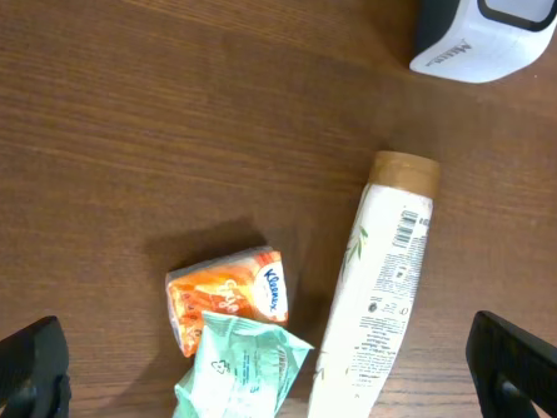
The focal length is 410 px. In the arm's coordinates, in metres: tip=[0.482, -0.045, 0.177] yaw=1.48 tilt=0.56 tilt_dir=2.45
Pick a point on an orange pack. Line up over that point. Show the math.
Orange pack: at (232, 285)
Going straight down, the gripper lands at: (173, 243)
Offset right in the image ≈ 0.033 m
Offset up in the image ≈ -0.024 m
Image right, in the arm's axes = (cos(yaw), sin(yaw)) = (cos(1.48), sin(1.48)) = (0.091, 0.996)
Image up, in the arm's axes = (-sin(yaw), cos(yaw)) = (-0.996, 0.091)
Move = offset right × image right + offset up × image up = 0.033 × (0.091, 0.996) + (-0.024) × (-0.996, 0.091) = (0.027, 0.031) m
New position = tip + move = (0.482, -0.045) + (0.027, 0.031) = (0.509, -0.014) m
Distance to move = √(0.027² + 0.031²) = 0.041 m
Already lined up (within 0.02 m)? 0.041 ≥ 0.02, so no
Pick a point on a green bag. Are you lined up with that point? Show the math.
Green bag: at (237, 382)
Going straight down, the gripper lands at: (173, 243)
Offset right in the image ≈ 0.035 m
Offset up in the image ≈ -0.081 m
Image right, in the arm's axes = (cos(yaw), sin(yaw)) = (cos(1.48), sin(1.48)) = (0.091, 0.996)
Image up, in the arm's axes = (-sin(yaw), cos(yaw)) = (-0.996, 0.091)
Move = offset right × image right + offset up × image up = 0.035 × (0.091, 0.996) + (-0.081) × (-0.996, 0.091) = (0.084, 0.027) m
New position = tip + move = (0.482, -0.045) + (0.084, 0.027) = (0.566, -0.018) m
Distance to move = √(0.084² + 0.027²) = 0.088 m
Lined up (within 0.02 m)? 0.088 ≥ 0.02, so no
